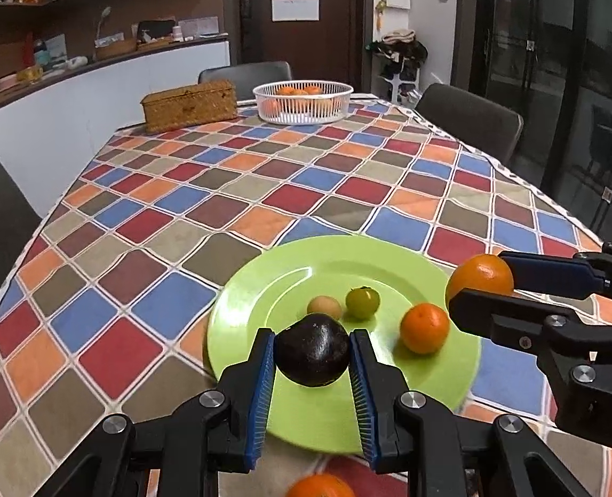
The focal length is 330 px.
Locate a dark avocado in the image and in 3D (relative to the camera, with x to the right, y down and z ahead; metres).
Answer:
[313, 355], at (0.002, 0.037, 0.108)

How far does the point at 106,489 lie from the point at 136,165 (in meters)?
0.666

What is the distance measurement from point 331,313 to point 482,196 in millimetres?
359

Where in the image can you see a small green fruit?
[362, 301]

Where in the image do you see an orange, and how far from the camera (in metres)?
(479, 278), 0.129 metres

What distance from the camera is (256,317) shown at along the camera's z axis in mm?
268

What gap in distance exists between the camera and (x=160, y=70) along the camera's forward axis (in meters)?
1.487

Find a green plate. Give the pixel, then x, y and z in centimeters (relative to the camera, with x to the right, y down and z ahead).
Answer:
(304, 266), at (-0.1, 1.7, 31.6)

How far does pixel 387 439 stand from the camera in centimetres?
6.7

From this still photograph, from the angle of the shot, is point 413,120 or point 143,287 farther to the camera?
point 413,120

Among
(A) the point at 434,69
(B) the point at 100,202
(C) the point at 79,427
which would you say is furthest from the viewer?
(A) the point at 434,69

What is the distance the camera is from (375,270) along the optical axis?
0.312m

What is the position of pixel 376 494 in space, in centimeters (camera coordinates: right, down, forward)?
(4.4, 15.2, 15.9)

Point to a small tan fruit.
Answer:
(324, 306)

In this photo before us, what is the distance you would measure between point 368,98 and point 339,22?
4.734 ft

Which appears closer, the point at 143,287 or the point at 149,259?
the point at 143,287

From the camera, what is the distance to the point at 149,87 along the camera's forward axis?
151.7 centimetres

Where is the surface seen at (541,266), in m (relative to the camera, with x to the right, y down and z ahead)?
(0.108, 0.008, 0.123)

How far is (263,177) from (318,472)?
424 mm

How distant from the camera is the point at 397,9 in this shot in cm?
178.4

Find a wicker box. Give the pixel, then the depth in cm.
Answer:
[189, 105], 75.9 cm

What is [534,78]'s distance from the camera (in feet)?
3.798

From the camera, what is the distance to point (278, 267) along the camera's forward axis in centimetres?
31.0
